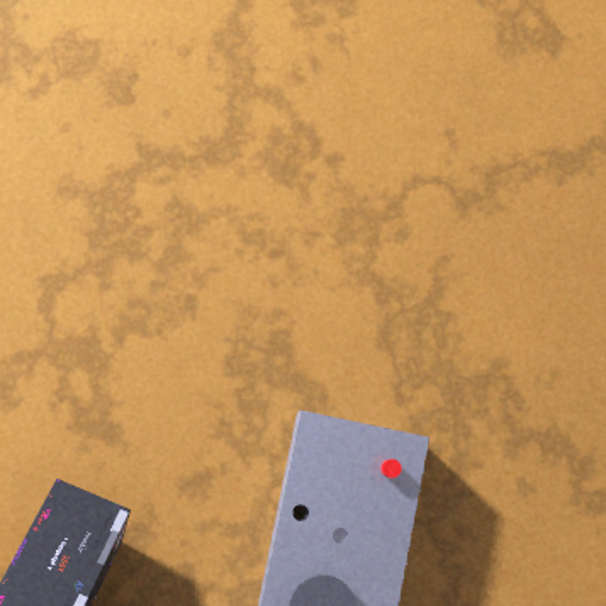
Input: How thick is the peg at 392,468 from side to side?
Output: 0.01 m
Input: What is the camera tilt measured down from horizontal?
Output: 80 degrees
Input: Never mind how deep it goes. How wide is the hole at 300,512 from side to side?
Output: 0.01 m
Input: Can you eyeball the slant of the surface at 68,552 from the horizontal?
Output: 33 degrees
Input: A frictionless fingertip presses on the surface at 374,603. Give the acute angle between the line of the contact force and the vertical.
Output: 0 degrees
